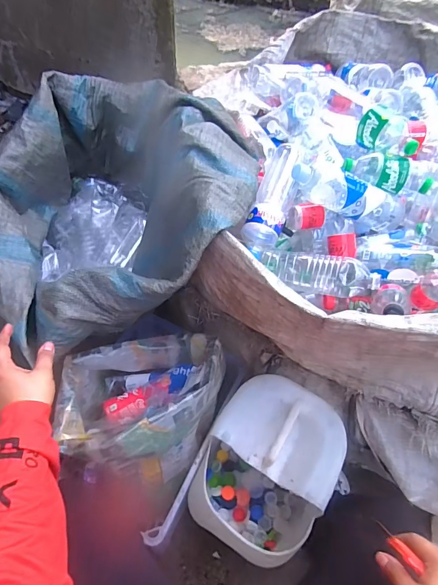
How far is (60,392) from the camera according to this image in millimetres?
674

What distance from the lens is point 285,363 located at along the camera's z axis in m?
0.785

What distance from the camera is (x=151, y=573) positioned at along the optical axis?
2.743ft

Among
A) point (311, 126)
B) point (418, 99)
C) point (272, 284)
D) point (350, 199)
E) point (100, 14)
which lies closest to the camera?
point (272, 284)

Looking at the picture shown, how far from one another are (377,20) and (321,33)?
15.5cm

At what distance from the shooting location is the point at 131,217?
92.1 cm

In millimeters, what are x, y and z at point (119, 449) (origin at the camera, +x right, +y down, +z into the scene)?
(-159, 252, 617)

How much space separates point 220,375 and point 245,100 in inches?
31.77

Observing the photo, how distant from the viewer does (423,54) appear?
41.77 inches

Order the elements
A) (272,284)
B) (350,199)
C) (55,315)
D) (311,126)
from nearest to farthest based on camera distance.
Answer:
(272,284) < (55,315) < (350,199) < (311,126)

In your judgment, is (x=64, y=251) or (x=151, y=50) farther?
(x=151, y=50)

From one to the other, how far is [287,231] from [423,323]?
0.404 meters

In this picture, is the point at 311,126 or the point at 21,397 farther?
the point at 311,126

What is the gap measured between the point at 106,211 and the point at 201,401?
1.524 feet

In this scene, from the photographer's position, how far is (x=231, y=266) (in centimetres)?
57.1

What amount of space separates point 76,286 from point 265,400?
1.334 ft

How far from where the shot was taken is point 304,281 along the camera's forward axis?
79.6 cm

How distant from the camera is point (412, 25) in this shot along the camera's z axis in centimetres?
105.8

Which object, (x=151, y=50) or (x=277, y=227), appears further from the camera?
(x=151, y=50)

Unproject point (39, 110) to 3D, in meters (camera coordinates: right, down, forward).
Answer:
(-0.344, -0.349, 0.737)

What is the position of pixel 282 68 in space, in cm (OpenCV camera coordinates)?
(18.0, -63.2, 108.7)

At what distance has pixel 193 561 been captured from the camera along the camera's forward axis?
2.846 feet
